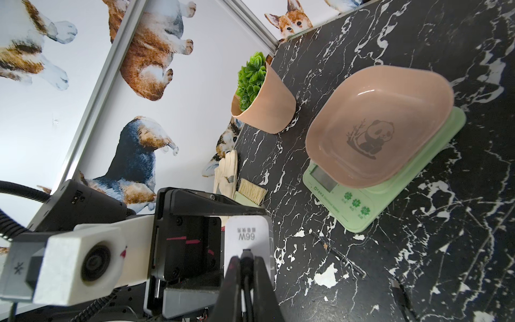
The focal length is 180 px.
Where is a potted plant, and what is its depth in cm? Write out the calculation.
Pixel: (263, 99)
Edge pixels: (234, 116), (282, 82)
Size in pixels = √((282 - 234)² + (116 - 82)²) = 59 px
Real size ≈ 13.6 cm
Distance = focal length × real size / size in pixels = 180 × 13.6 / 59 = 41.5 cm
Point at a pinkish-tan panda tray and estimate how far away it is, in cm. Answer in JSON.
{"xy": [387, 110], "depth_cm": 24.3}
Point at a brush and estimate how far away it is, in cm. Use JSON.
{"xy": [249, 190], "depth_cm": 47.7}
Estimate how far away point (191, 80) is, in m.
0.608
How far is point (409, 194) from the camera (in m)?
0.226
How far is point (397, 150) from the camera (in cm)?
21.9
